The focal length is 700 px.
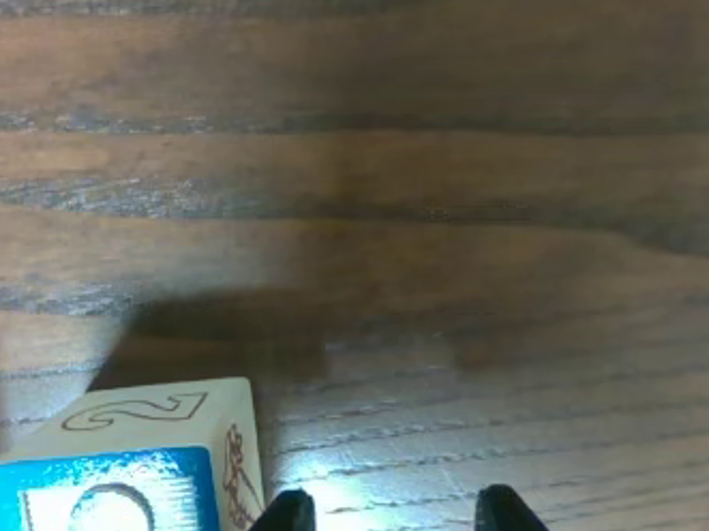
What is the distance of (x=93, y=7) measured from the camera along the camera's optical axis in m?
0.114

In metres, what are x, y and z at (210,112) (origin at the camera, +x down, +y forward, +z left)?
(-0.025, 0.115, 0.023)

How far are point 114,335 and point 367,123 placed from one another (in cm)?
5.6

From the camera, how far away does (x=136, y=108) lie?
0.379ft

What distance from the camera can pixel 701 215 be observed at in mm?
114

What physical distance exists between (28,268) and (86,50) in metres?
0.037

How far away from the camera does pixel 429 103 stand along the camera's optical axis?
11.4cm

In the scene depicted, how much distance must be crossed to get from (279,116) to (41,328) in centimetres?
5.4

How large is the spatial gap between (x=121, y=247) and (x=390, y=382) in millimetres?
51

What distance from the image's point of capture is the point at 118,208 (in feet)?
0.385

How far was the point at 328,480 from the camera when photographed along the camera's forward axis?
121 millimetres

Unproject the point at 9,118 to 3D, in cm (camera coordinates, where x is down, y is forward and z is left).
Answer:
(-2.4, 11.6, 5.6)

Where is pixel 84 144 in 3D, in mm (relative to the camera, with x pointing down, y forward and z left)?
(-20, 116, 44)

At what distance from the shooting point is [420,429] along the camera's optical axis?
12.0 cm

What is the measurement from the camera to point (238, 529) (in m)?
0.100

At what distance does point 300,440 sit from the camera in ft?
0.396

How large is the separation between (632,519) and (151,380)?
0.290ft

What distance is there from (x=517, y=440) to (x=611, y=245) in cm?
3.7
